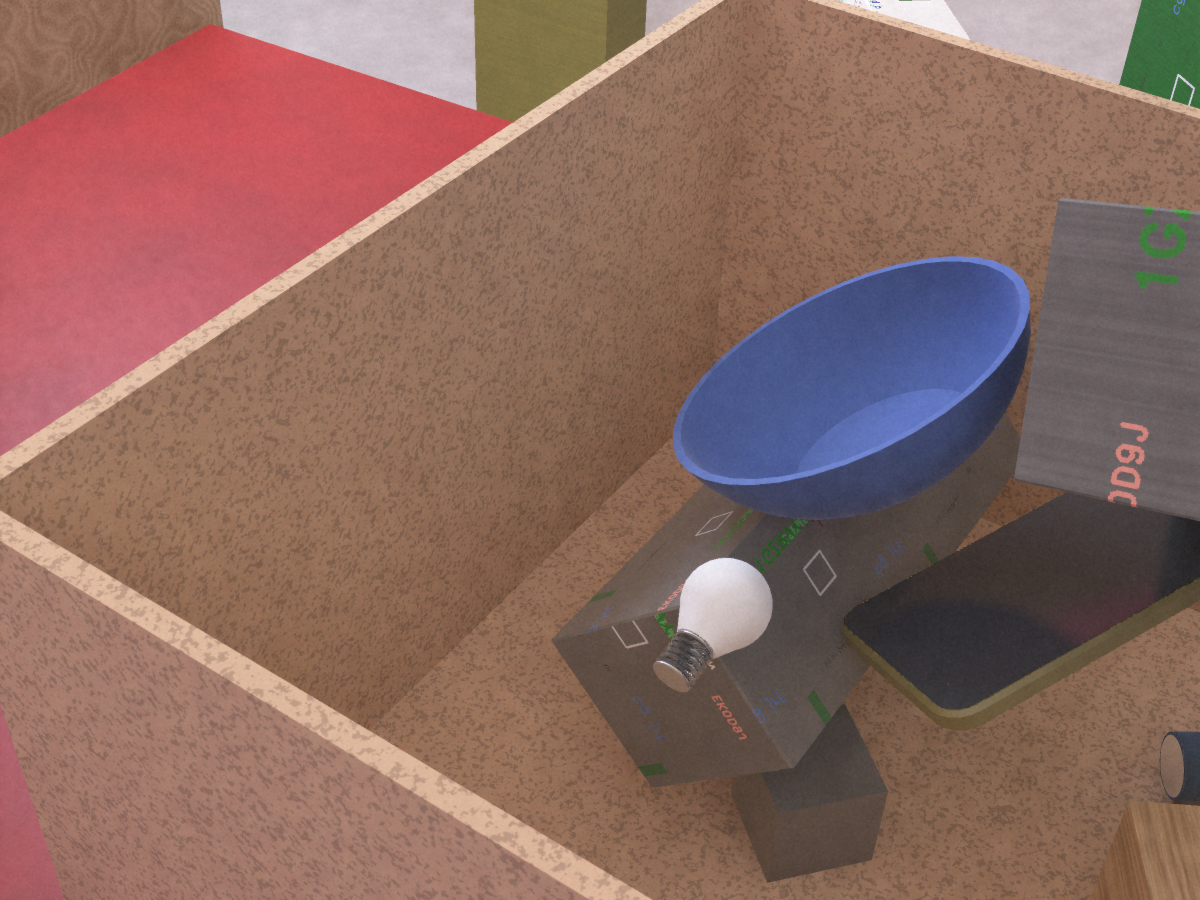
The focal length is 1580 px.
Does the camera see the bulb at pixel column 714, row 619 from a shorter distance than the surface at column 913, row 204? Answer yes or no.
yes
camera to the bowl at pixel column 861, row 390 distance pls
roughly 22.6 inches
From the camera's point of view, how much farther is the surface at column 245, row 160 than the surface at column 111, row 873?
roughly 19.1 inches
